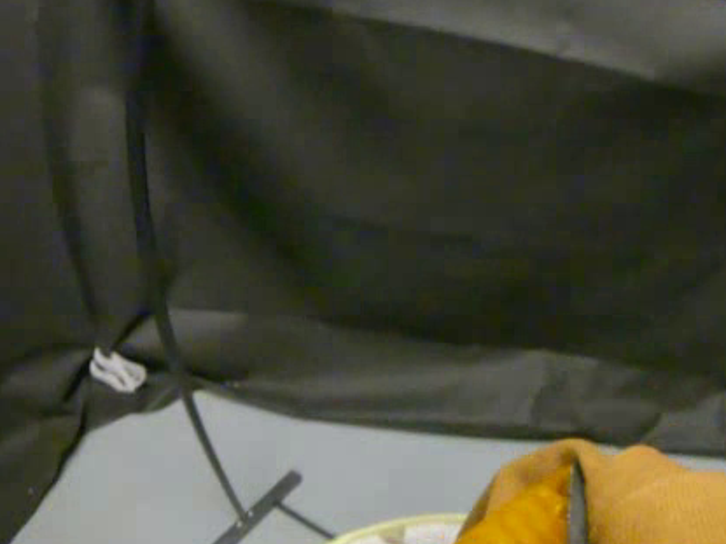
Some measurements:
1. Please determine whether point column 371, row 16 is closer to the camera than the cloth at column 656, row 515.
No.
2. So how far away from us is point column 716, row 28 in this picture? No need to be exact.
52 centimeters.
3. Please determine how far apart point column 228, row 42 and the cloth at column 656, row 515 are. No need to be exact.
75 centimeters.
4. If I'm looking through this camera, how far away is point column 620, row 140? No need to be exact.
64 centimeters.
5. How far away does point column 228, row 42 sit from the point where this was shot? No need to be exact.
69 centimeters.
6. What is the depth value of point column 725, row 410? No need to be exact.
89 centimeters.
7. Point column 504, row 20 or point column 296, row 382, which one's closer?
Point column 504, row 20.
